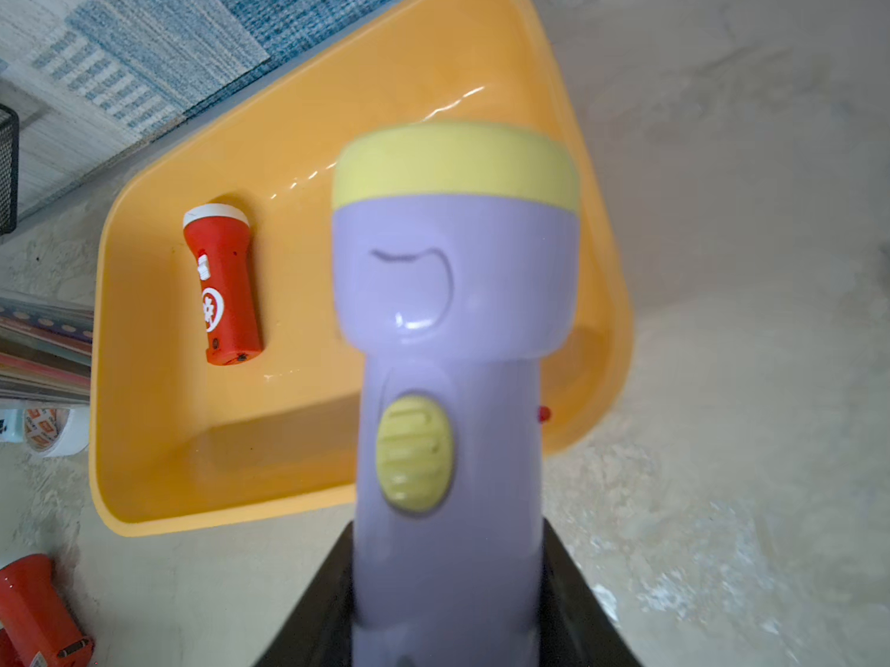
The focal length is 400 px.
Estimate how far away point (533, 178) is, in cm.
6.8
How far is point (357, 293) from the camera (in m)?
0.074
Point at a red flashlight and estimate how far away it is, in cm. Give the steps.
Position in the image: (219, 234)
Endpoints: (212, 203), (241, 362)
Apparent size = √((241 - 212)² + (362 - 203)²) = 162 px
True size ≈ 11.9 cm
Depth = focal length · true size / apparent size = 400 · 11.9 / 162 = 29.4 cm
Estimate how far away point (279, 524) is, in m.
0.294
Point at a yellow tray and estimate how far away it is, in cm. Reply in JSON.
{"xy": [219, 446], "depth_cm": 32.2}
